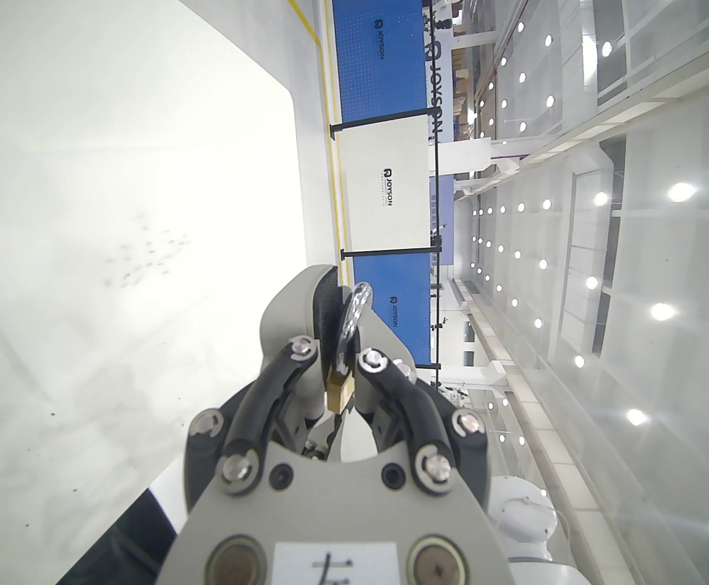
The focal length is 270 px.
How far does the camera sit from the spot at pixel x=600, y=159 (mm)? Estimated at 6154 mm.
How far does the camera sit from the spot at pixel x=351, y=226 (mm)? Estimated at 3181 mm.
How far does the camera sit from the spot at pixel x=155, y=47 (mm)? Estimated at 278 mm.
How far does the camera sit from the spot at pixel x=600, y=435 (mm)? Estimated at 6205 mm.
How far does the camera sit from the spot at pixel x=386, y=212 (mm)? Estimated at 3016 mm.
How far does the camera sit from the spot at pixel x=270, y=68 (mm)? Estimated at 1758 mm.
